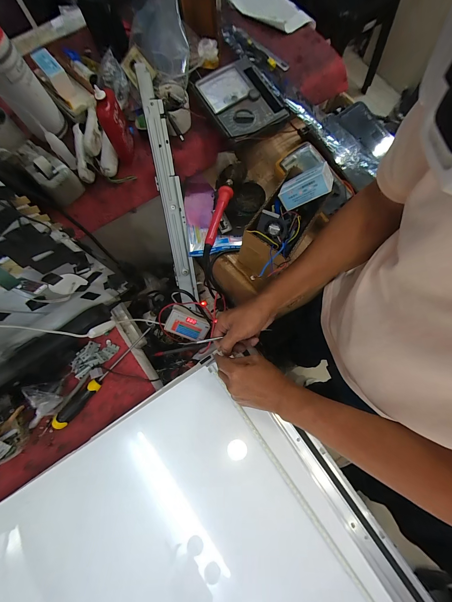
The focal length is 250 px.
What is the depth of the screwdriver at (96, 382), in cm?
49.2
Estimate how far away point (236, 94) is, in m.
0.464
